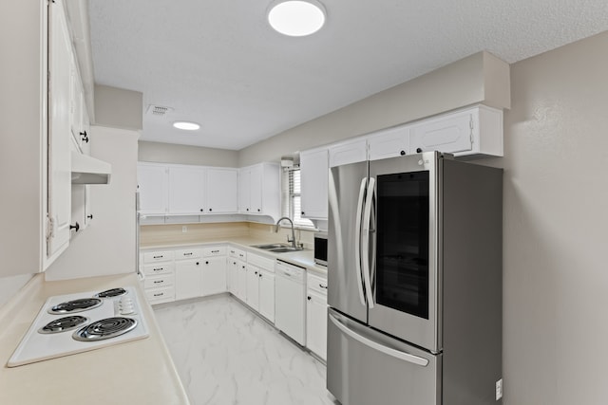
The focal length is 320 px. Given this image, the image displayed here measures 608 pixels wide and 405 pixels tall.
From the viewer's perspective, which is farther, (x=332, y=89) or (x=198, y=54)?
(x=332, y=89)

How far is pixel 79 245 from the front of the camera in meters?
2.54

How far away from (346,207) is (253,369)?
1723 millimetres

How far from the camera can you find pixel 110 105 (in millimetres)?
2596

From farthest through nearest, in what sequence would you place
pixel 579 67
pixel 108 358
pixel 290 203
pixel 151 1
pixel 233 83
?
pixel 290 203 → pixel 233 83 → pixel 579 67 → pixel 151 1 → pixel 108 358

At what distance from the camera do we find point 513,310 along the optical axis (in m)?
2.10

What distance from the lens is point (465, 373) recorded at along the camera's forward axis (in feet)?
5.97

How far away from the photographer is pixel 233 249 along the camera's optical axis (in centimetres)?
479

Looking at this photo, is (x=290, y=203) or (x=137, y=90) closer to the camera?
(x=137, y=90)

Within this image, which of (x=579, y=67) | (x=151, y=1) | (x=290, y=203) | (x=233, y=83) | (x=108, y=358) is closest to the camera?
(x=108, y=358)

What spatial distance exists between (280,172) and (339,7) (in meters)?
3.29

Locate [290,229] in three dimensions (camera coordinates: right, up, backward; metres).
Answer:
(-0.20, -0.39, -4.59)

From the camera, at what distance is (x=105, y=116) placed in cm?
259

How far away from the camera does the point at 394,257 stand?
1.96 m

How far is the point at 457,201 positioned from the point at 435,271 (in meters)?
0.43

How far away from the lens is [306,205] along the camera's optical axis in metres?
3.58

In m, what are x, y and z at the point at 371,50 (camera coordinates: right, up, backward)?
(0.43, 0.96, -1.99)

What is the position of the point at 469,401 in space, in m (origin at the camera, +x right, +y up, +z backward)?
(0.97, -1.16, -1.84)

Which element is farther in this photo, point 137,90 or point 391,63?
point 137,90

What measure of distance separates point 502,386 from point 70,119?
291 cm

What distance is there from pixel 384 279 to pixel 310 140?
2.01 m

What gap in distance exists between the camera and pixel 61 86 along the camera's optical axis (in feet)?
3.43

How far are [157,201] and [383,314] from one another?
388cm
